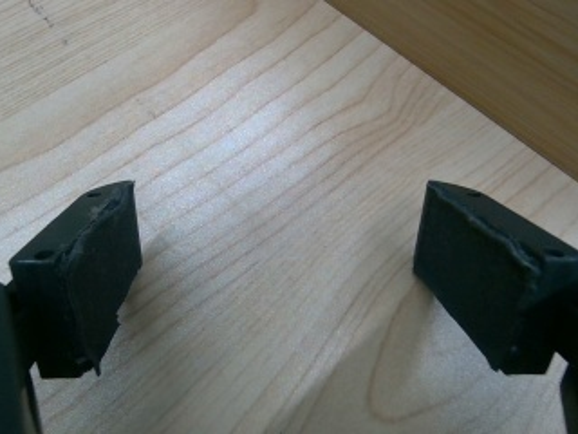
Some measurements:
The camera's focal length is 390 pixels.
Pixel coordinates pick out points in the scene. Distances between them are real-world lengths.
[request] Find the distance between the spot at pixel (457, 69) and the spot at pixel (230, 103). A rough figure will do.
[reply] about 3 inches
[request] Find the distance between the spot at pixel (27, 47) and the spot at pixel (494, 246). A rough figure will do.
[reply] about 6 inches
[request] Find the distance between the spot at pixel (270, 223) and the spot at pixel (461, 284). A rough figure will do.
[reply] about 2 inches
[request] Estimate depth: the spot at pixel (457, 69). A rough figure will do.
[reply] about 5 inches
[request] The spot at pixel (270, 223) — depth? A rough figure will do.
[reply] about 4 inches
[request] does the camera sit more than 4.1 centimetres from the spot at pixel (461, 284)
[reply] yes
